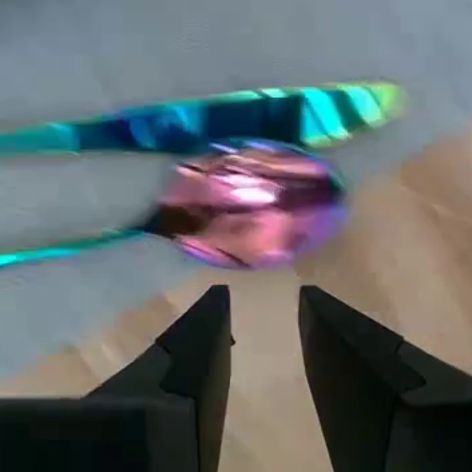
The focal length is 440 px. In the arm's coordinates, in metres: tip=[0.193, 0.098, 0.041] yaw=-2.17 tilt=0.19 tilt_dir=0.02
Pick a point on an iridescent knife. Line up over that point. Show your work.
Iridescent knife: pixel (110, 125)
Spot straight below the gripper: (273, 259)
Offset right in the picture: about -0.058 m
Offset up in the picture: about 0.046 m
Picture right, in the arm's axes = (cos(yaw), sin(yaw)) = (cos(-2.17), sin(-2.17)) = (-0.564, -0.826)
Picture up, in the arm's axes = (-sin(yaw), cos(yaw)) = (0.826, -0.564)
Move = offset right * picture right + offset up * picture up = -0.058 * (-0.564, -0.826) + 0.046 * (0.826, -0.564) = (0.071, 0.022) m
New position = tip + move = (0.193, 0.098) + (0.071, 0.022) = (0.264, 0.120) m
Length of the move = sqrt(0.071^2 + 0.022^2) = 0.074 m
Lined up before moving (within 0.02 m)? 0.074 >= 0.02, so no
